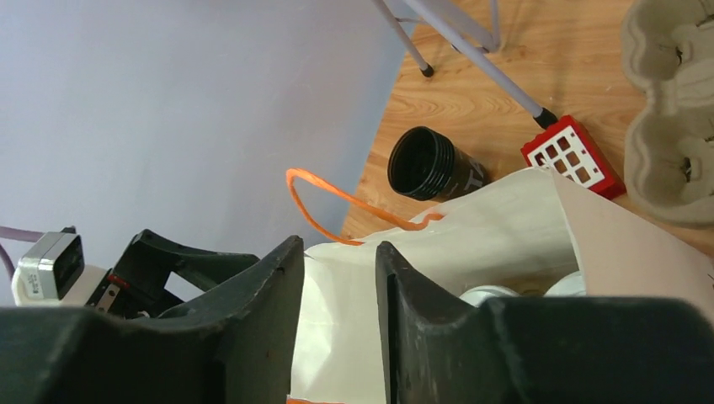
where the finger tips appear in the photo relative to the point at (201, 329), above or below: Above
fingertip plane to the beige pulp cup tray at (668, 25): 24.3 centimeters
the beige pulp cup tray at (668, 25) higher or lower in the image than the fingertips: Higher
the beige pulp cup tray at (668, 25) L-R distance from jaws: 28.5 centimeters to the right
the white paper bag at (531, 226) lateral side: Right
